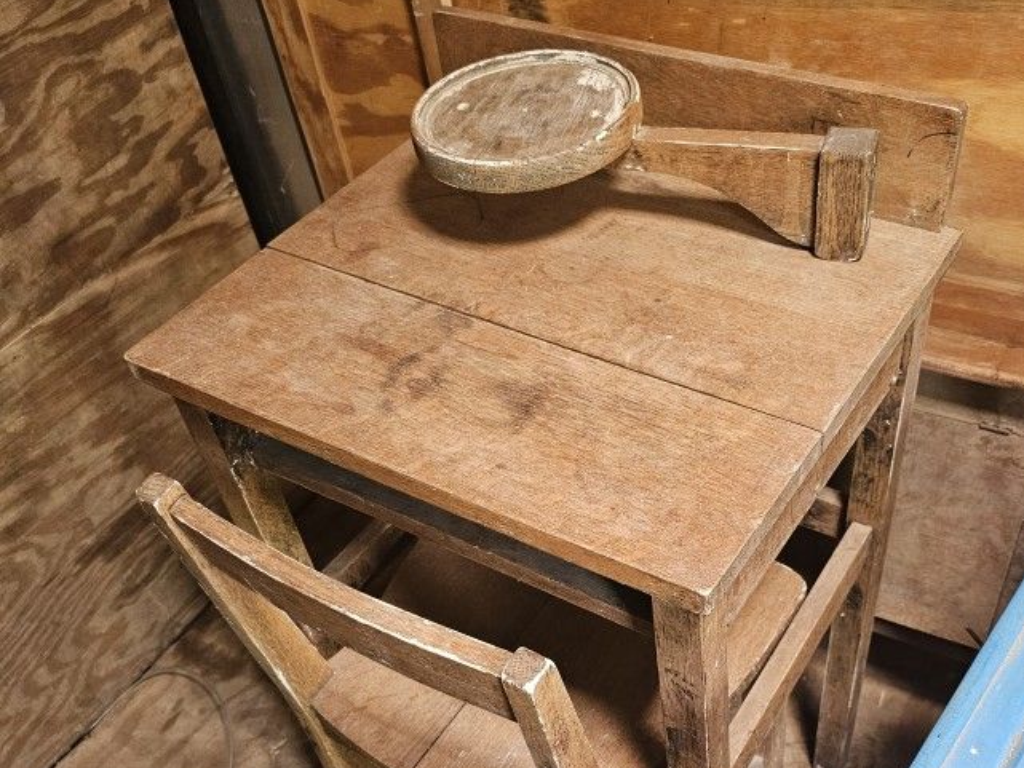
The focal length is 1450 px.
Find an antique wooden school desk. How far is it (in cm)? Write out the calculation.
Location: (601, 393)
Opposite edges: (257, 257), (889, 521)
Size in the image = √((889 − 257)² + (521 − 257)²) = 685 px
Actual size ≈ 55.3 cm
Depth = focal length × actual size / size in the image = 1450 × 55.3 / 685 = 117.1 cm
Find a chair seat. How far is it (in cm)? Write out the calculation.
Location: (491, 743)
Opposite edges: (328, 724), (764, 661)
Size in the image = √((764 − 328)² + (724 − 661)²) = 441 px
Actual size ≈ 40.0 cm
Depth = focal length × actual size / size in the image = 1450 × 40.0 / 441 = 131.5 cm
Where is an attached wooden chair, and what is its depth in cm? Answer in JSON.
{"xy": [478, 714], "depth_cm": 132.4}
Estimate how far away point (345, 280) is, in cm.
123.8
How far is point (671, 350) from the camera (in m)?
1.15
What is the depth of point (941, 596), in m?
1.65
